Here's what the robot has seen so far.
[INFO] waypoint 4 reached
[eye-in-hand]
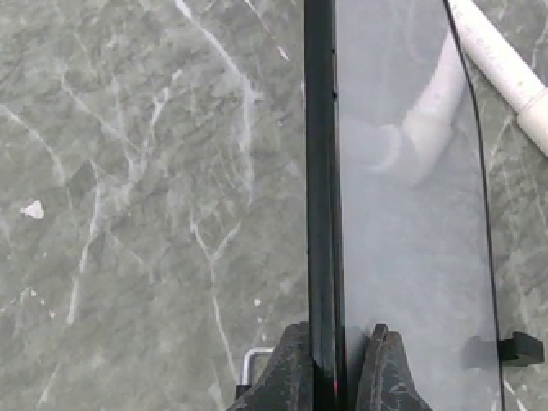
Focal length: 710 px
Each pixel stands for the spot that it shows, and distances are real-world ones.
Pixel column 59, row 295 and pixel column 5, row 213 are 57 mm apart.
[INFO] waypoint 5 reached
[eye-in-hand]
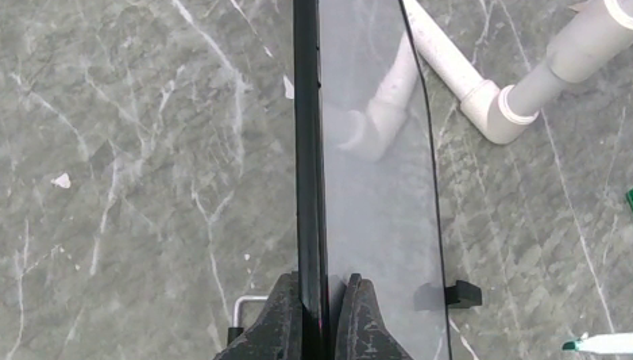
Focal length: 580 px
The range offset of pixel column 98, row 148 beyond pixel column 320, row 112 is 286 mm.
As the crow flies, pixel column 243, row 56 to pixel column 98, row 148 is 130 mm.
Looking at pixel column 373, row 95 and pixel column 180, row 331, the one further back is pixel column 180, row 331.
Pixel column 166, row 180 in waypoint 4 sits 437 mm from the camera.
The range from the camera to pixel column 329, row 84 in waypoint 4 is 136 mm.
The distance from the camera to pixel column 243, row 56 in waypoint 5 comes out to 469 mm.
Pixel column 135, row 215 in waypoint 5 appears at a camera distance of 413 mm.
